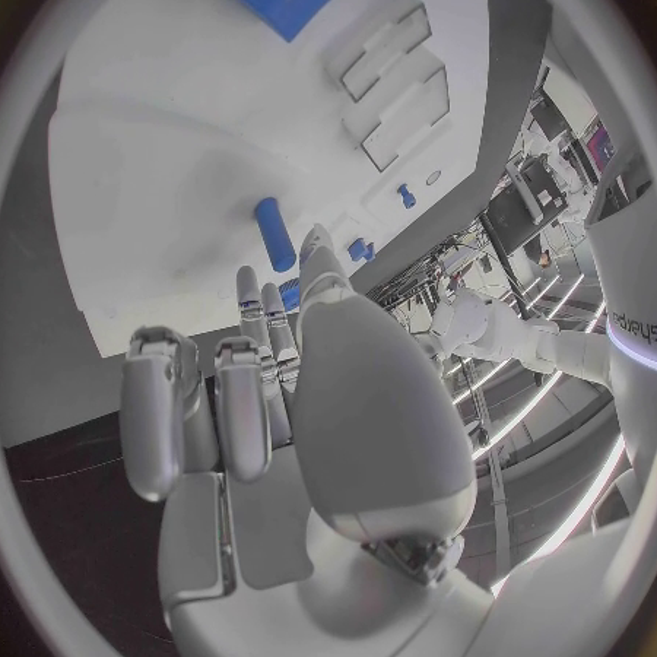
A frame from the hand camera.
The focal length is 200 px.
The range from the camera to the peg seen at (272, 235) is 0.111 m.
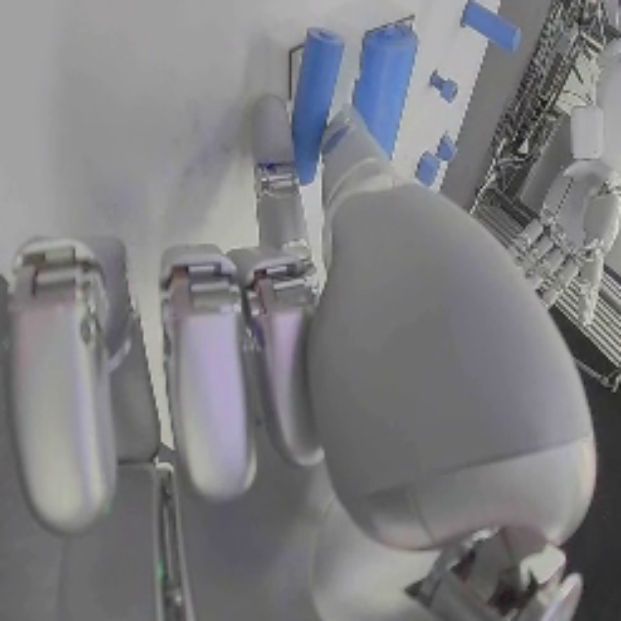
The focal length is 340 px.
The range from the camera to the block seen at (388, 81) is 0.129 m.
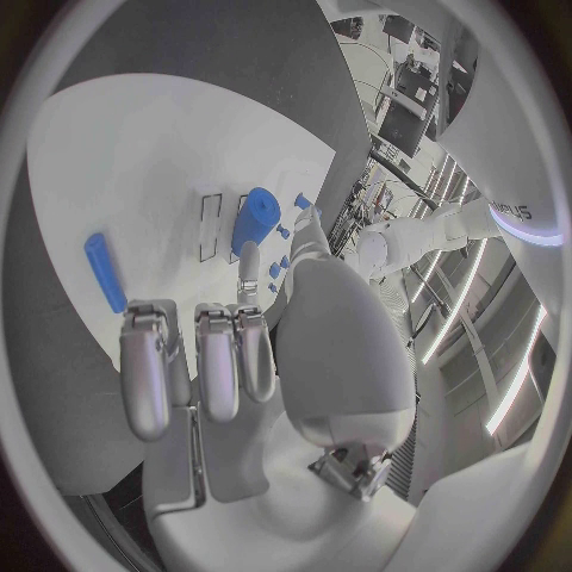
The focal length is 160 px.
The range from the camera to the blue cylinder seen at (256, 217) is 0.128 m.
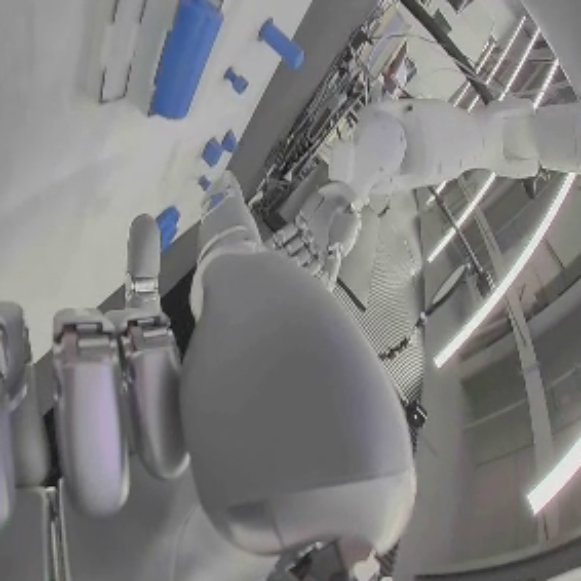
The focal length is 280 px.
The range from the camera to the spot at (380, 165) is 0.375 m.
